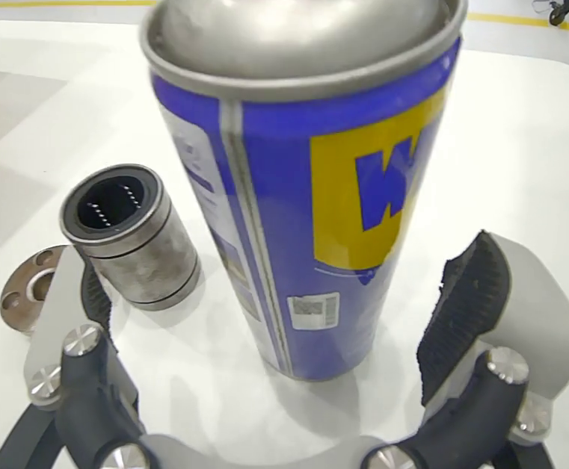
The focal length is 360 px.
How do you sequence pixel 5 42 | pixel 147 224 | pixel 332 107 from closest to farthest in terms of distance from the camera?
1. pixel 332 107
2. pixel 147 224
3. pixel 5 42

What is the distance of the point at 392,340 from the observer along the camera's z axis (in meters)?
0.184

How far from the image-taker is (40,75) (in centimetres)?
40.3

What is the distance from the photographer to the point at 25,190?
11.13 inches

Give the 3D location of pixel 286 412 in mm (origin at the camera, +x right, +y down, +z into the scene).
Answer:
(-1, 85, 168)

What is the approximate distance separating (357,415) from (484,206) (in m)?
0.152

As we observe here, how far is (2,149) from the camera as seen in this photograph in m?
0.321

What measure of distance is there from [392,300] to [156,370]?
13.2cm

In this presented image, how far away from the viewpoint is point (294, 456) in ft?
0.515

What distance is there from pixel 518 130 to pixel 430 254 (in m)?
0.140

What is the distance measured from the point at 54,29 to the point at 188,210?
447 millimetres

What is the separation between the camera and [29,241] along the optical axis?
248mm

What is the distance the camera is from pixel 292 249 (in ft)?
0.290

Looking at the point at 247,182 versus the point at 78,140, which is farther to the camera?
the point at 78,140

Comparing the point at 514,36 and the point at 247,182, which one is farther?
the point at 514,36

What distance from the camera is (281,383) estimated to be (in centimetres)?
17.7

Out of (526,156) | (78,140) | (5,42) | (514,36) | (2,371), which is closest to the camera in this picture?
(2,371)

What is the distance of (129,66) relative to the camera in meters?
0.388

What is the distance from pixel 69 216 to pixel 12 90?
34.9 centimetres

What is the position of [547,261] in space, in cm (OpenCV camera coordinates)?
(14.8, 1.5, 20.2)

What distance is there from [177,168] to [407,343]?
0.207 metres

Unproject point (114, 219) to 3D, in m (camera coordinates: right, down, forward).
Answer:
(-0.097, -0.008, 0.196)

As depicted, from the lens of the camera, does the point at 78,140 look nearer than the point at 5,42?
Yes
